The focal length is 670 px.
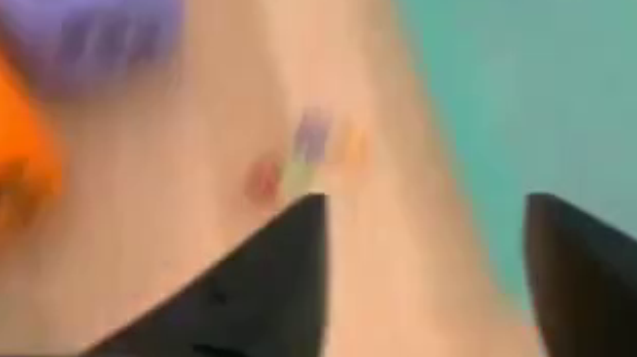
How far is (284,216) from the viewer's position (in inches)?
3.77

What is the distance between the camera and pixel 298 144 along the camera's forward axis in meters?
0.359

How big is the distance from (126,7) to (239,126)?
8.7 centimetres

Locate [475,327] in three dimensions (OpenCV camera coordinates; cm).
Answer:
(8.1, 7.5, 34.3)

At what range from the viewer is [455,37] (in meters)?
0.390

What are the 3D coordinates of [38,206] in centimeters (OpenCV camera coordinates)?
(-12.8, 1.2, 31.7)

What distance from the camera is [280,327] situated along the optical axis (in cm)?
7.3

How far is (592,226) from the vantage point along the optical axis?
90 millimetres

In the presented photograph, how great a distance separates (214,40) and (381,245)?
146mm

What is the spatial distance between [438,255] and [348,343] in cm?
6.5

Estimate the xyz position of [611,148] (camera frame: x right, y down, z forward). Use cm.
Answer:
(17.3, -1.7, 38.2)

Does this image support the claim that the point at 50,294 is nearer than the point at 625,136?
Yes

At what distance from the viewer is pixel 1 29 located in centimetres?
30.7

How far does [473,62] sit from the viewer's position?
15.24 inches

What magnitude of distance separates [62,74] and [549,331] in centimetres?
29.8

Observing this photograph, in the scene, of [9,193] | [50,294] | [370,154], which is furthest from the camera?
[370,154]

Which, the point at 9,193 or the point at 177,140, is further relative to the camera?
the point at 177,140

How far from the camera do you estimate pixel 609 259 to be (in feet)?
0.257

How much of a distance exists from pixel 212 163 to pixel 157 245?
0.162 feet

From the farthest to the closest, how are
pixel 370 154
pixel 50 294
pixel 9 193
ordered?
1. pixel 370 154
2. pixel 50 294
3. pixel 9 193

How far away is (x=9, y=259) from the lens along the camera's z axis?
326 mm

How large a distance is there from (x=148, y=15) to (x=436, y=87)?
164 millimetres

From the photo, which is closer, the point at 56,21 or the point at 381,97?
the point at 56,21
